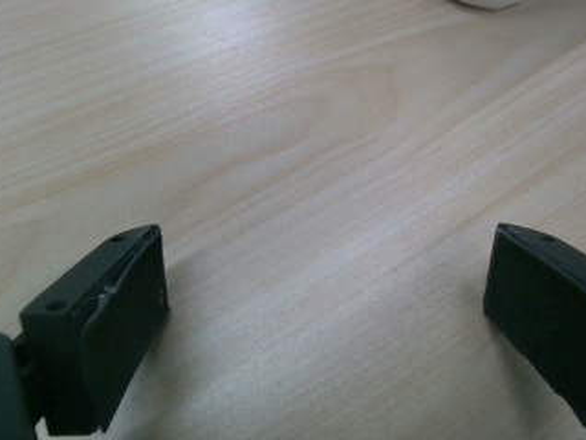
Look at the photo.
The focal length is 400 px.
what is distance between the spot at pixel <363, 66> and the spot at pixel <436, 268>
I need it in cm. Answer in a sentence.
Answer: The estimated distance from the spot at pixel <436, 268> to the spot at pixel <363, 66> is 7.9 centimeters.
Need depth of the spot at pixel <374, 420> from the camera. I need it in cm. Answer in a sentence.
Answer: The spot at pixel <374, 420> is at a depth of 9.1 centimeters.
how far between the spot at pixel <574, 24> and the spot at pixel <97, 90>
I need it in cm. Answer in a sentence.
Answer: The distance from the spot at pixel <574, 24> to the spot at pixel <97, 90> is 18.4 centimeters.
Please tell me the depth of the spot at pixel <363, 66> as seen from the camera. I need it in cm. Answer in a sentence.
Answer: The estimated depth of the spot at pixel <363, 66> from the camera is 14.5 centimeters.
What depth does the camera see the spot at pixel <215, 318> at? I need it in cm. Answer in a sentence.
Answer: The estimated depth of the spot at pixel <215, 318> from the camera is 10.1 centimeters.
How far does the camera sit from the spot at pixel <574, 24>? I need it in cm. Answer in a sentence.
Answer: Relative to the camera, the spot at pixel <574, 24> sits at a depth of 15.8 centimeters.
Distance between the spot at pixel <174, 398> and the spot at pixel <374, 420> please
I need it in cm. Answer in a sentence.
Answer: Between the spot at pixel <174, 398> and the spot at pixel <374, 420>, the distance is 4.7 centimeters.
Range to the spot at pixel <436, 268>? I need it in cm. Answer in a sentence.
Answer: In this image, the depth of the spot at pixel <436, 268> is roughly 10.9 centimeters.
